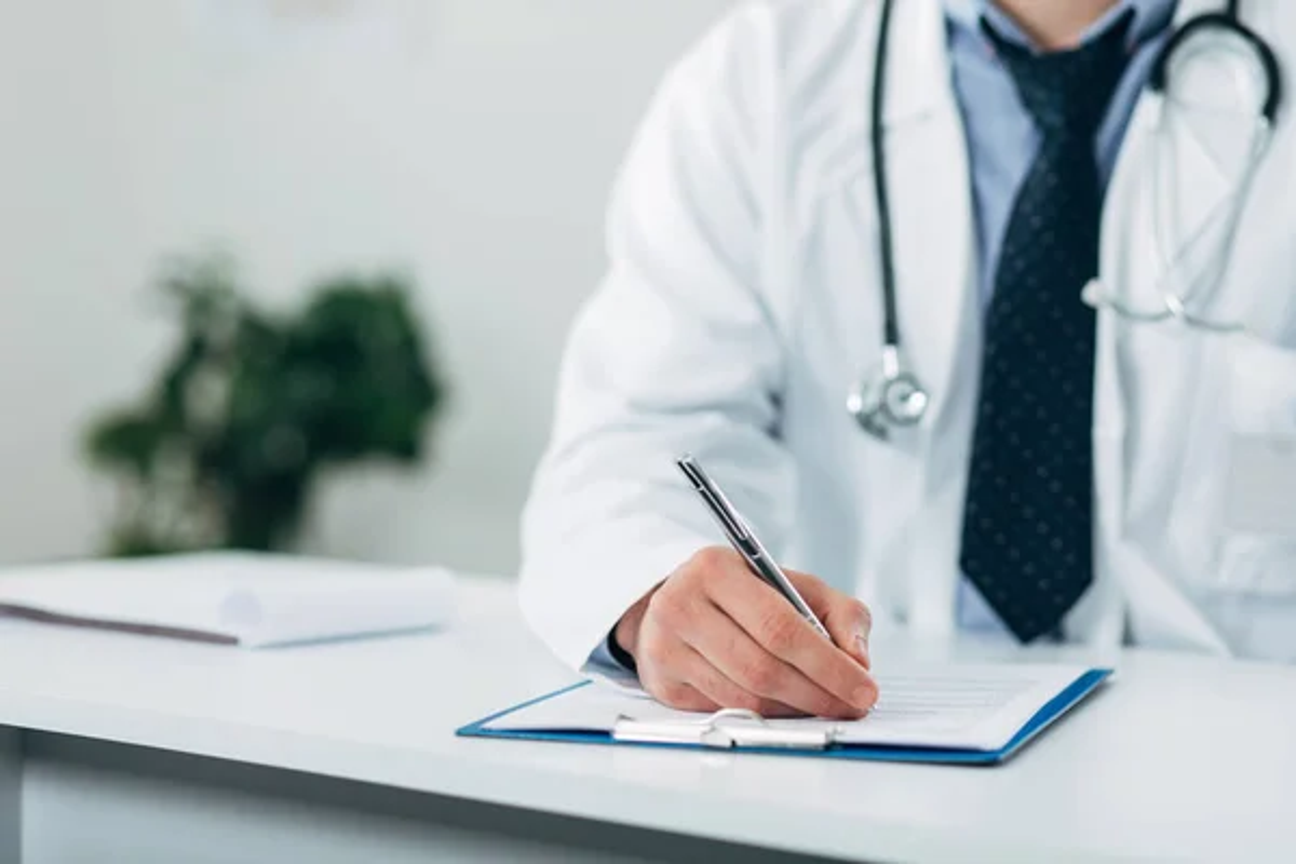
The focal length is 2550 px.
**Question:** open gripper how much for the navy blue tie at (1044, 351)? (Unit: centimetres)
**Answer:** It measures about 7.0 cm.

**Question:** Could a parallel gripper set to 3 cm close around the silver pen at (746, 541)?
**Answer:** yes

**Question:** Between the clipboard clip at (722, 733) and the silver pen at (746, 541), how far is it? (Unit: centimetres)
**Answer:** Around 12.0 cm.

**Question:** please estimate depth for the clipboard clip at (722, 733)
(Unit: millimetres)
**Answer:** Maybe 1218 mm.

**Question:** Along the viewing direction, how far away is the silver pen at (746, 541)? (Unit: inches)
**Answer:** About 51.1 in from the camera.

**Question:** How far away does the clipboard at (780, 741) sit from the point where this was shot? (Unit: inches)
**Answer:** About 47.6 in.

